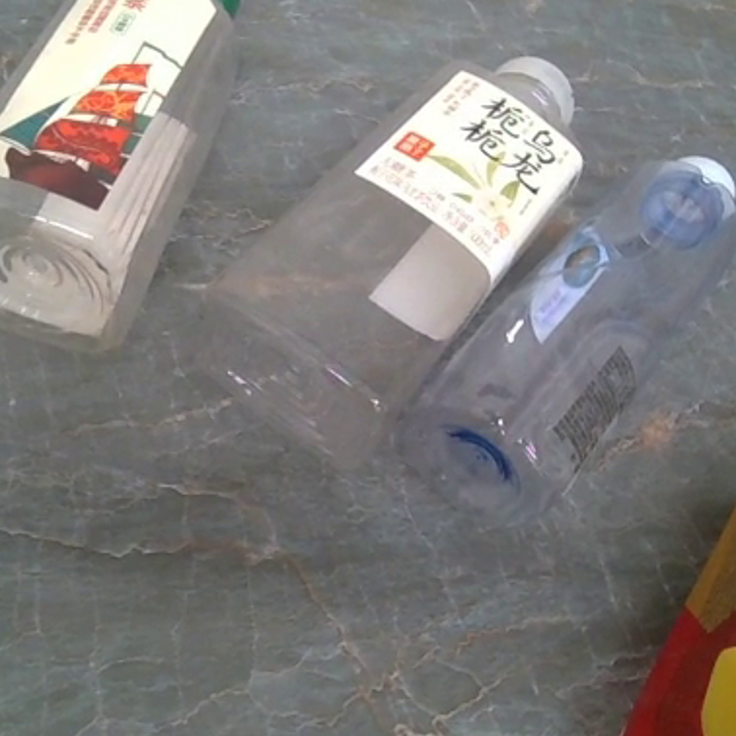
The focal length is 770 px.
If the green-cap bottle @ (92, 137) stays put and the white-label bottle @ (427, 224) is nudged so they touch, which way is the white-label bottle @ (427, 224) nudged, right or left, as the camera sees it?
(a) right
(b) left
=> b
Moving rightward in the image from the white-label bottle @ (427, 224), is the gripper heading away from or toward the blue-cap bottle @ (588, 341)?
(a) toward
(b) away from
=> a
If the green-cap bottle @ (92, 137) started tipping sideways toward the blue-cap bottle @ (588, 341), which side of the green-cap bottle @ (92, 137), right or left as the camera sees it, would need a brace?
(a) left
(b) right
=> b
Suppose the gripper picks items starting from the bottom of the frame and working up. Which of the blue-cap bottle @ (588, 341) or the white-label bottle @ (427, 224) does it pick first?
(a) the white-label bottle
(b) the blue-cap bottle
=> b
